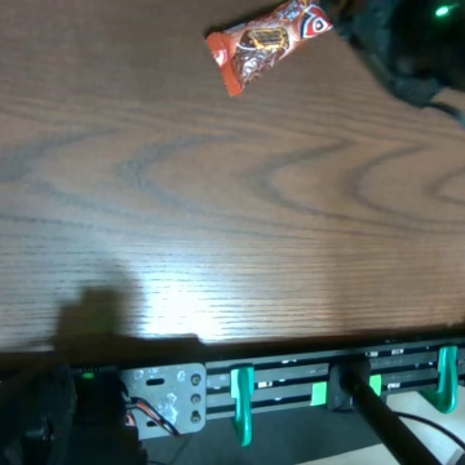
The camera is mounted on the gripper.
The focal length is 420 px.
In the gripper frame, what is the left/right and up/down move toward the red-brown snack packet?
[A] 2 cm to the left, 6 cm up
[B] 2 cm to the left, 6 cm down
[A] 2 cm to the left, 6 cm up

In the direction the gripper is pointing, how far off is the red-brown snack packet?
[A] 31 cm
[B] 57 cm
[A] 31 cm

